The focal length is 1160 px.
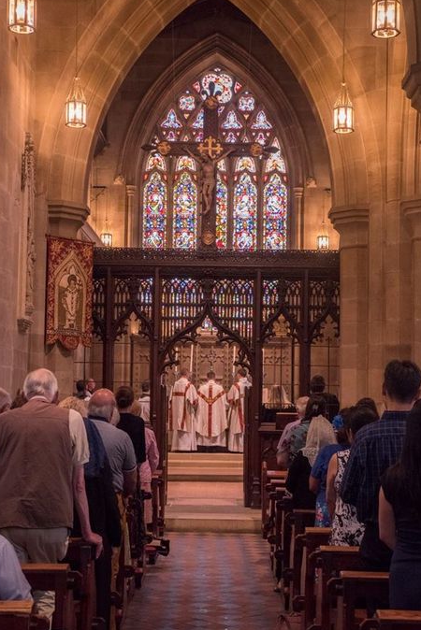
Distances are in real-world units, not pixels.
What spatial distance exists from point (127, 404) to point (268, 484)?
3.39 m

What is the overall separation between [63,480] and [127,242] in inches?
783

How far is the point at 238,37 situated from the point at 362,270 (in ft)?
35.9

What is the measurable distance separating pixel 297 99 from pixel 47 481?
20774 mm

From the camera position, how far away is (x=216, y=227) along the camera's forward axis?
26120 mm

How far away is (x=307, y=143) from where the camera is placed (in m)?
25.4

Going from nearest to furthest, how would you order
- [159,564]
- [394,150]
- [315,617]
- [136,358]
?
[315,617], [159,564], [394,150], [136,358]

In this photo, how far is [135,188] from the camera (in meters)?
25.8

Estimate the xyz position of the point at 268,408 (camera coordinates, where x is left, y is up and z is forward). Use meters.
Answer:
(-0.87, -1.40, 17.29)

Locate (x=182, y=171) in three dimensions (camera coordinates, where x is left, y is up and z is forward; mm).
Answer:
(633, 3296, 26660)

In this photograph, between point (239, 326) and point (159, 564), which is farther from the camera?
point (239, 326)

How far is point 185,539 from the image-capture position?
13.7 meters

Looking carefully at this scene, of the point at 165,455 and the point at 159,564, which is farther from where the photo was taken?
the point at 165,455

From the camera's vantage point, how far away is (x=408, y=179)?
1560 centimetres

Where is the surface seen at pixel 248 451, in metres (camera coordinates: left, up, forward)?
(-0.54, -1.94, 16.43)

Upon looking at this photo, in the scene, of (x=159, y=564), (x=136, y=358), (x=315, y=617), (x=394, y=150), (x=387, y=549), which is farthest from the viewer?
(x=136, y=358)

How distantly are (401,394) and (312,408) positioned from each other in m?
3.74

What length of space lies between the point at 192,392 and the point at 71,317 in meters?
6.91

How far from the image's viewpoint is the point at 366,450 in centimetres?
520

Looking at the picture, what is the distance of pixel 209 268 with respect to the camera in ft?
55.4

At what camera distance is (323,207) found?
2537cm

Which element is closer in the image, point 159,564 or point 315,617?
point 315,617

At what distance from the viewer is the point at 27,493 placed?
224 inches
